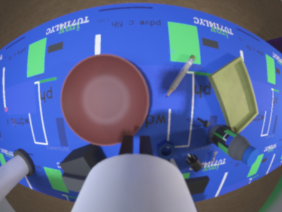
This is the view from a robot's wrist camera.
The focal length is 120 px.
1. Tell me how to nudge the arm so it's aiming right at the nut seen at [167, 153].
(A) right by 6.0 cm and down by 5.8 cm (B) right by 6.0 cm and up by 5.8 cm (C) left by 6.0 cm and up by 5.8 cm (D) left by 6.0 cm and down by 5.8 cm
A
2. how much do we shift the wrist sideways to center the fingers on the pencil seen at [181, 74]
(A) left by 7.8 cm (B) right by 7.8 cm
B
3. To aim the TCP right at the bowl seen at [104, 99], is that up or down in the image?
(A) up (B) down
A
4. Estimate the straight-line distance from the gripper tips to the block seen at [81, 160].
(A) 30.0 cm (B) 9.7 cm (C) 17.1 cm (D) 5.5 cm
B
5. Estimate how much forward motion is left before the fingertips draw level with the nut seen at [167, 153].
(A) 6.0 cm (B) 10.9 cm
A
6. Horizontal alignment with the bolt seen at [204, 123] requires moving which way, left or right?
(A) left (B) right
B
7. From the jaws, how far left or right is the bowl seen at [104, 99]?
(A) right by 5.7 cm (B) left by 5.7 cm
B
